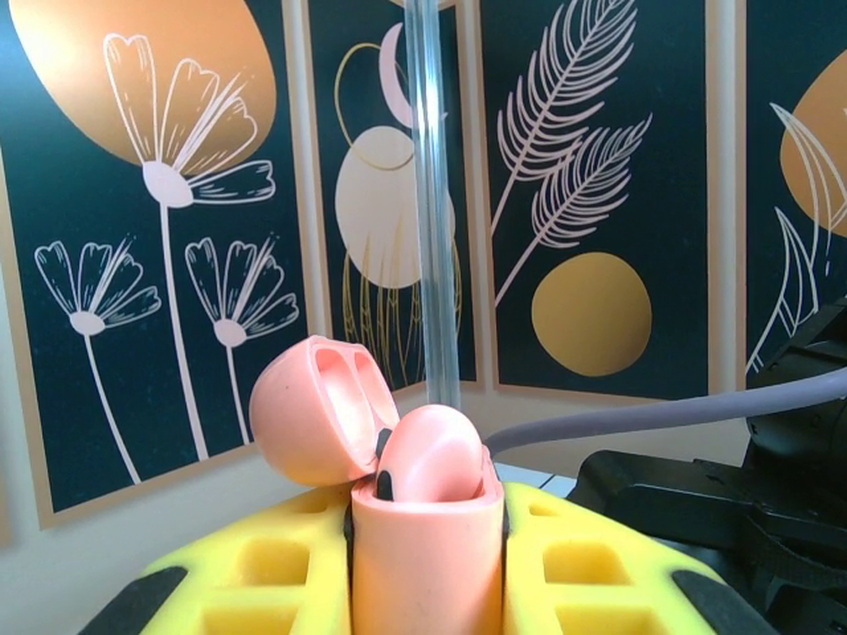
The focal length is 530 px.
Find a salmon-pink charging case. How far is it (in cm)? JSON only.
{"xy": [322, 402], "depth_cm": 7.2}
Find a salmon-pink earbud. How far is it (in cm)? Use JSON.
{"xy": [430, 462], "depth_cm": 7.1}
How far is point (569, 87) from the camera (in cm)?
73.0
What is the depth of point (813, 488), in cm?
19.9
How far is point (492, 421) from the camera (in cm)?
87.4
